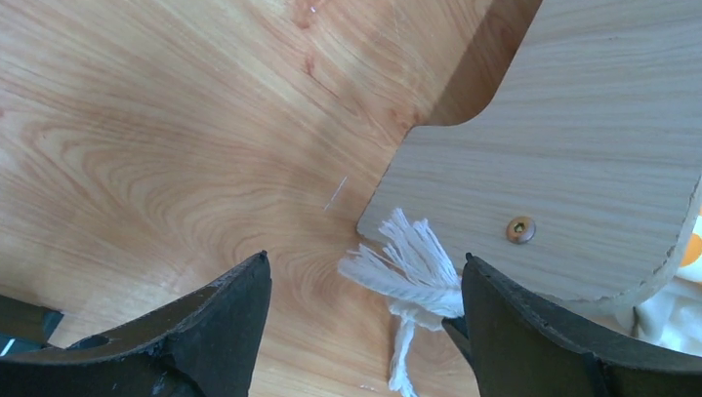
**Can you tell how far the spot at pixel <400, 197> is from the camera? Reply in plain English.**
9.0 in from the camera.

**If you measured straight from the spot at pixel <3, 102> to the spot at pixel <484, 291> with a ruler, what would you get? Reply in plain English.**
The distance is about 6.5 in.

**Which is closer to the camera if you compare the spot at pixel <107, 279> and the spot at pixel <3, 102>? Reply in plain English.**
The spot at pixel <3, 102>.

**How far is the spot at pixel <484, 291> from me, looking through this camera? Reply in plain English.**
Its depth is about 4.6 in.

